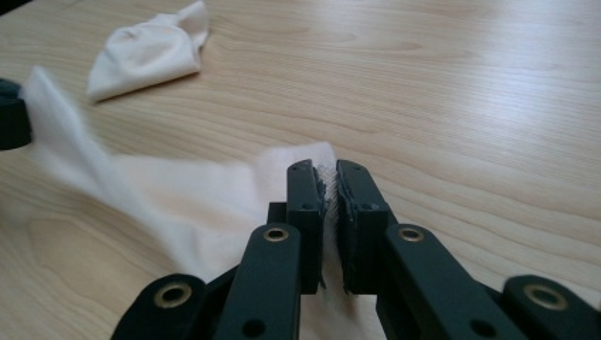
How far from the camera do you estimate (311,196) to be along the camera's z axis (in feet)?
0.27

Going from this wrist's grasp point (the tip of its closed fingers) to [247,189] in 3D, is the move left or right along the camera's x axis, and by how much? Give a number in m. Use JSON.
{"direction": "left", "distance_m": 0.036}

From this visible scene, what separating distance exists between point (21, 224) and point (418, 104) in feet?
0.76

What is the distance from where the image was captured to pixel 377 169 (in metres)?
0.16

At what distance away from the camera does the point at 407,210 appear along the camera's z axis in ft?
0.46

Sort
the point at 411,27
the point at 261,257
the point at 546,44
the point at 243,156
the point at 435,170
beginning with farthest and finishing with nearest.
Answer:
the point at 411,27, the point at 546,44, the point at 243,156, the point at 435,170, the point at 261,257

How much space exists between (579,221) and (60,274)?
0.23 meters

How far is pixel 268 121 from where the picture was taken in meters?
0.19

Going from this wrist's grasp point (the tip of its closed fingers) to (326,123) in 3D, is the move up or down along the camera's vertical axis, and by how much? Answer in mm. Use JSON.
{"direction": "up", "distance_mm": 34}

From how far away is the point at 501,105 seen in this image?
175 mm

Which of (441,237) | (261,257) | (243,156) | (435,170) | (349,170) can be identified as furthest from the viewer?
(243,156)

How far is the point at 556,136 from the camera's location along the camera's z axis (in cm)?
15.7

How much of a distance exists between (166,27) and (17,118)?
0.16m

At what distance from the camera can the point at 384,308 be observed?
7.3cm

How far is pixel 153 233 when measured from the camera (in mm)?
146

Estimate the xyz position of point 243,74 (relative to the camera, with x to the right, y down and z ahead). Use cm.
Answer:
(-4.2, -7.0, 22.6)

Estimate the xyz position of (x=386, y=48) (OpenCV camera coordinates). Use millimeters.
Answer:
(63, -88, 225)

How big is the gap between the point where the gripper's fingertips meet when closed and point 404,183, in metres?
0.06

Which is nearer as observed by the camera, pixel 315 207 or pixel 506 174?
pixel 315 207

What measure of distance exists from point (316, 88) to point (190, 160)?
3.67 inches

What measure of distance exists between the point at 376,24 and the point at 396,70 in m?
0.06

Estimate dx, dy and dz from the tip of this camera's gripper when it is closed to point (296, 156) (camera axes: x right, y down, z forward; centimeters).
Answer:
(-1.0, -1.4, 5.5)

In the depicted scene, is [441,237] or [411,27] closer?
[441,237]

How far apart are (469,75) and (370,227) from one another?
0.17m

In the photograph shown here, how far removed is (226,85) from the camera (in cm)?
22.0

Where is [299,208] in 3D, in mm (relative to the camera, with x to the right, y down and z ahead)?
(0, 10, 75)

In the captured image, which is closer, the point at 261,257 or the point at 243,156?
the point at 261,257
